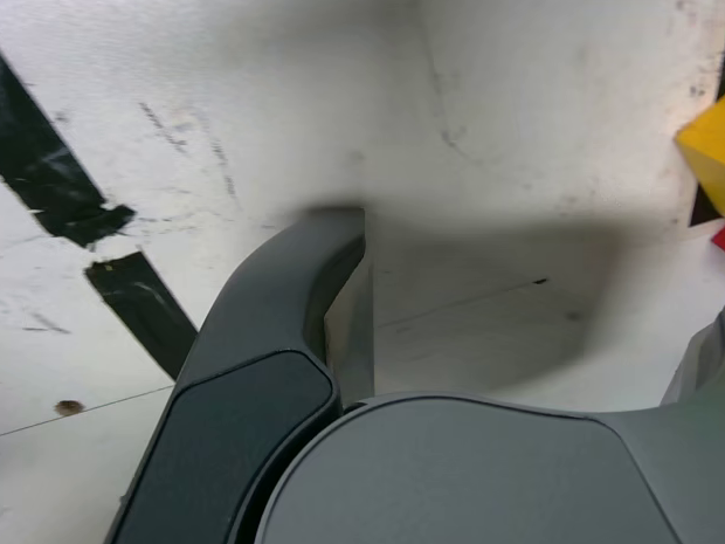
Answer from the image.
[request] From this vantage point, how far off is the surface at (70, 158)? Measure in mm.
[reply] Around 102 mm
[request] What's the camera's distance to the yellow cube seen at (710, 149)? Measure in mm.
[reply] Around 117 mm
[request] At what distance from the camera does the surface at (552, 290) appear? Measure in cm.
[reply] Around 15.3 cm
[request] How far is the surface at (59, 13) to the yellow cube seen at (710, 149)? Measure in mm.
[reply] Around 151 mm
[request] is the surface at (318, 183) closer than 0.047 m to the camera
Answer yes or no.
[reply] No
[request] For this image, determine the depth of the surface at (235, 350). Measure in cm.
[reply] Around 7.7 cm
